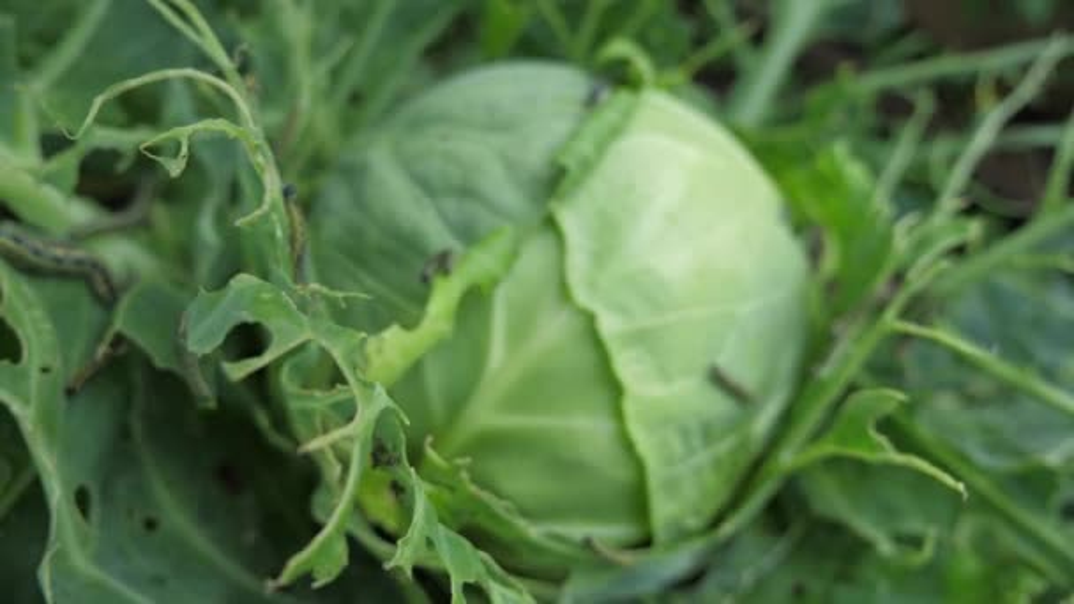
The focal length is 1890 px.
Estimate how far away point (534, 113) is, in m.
0.648
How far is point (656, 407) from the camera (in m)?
0.623
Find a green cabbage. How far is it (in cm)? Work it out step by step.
Location: (574, 304)
Edges: (440, 85), (712, 520)
Size in the image = √((712 - 440)² + (520 - 85)²) = 513 px
True size ≈ 17.0 cm
Depth = focal length × true size / size in the image = 1890 × 17.0 / 513 = 62.6 cm
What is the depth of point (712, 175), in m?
0.648
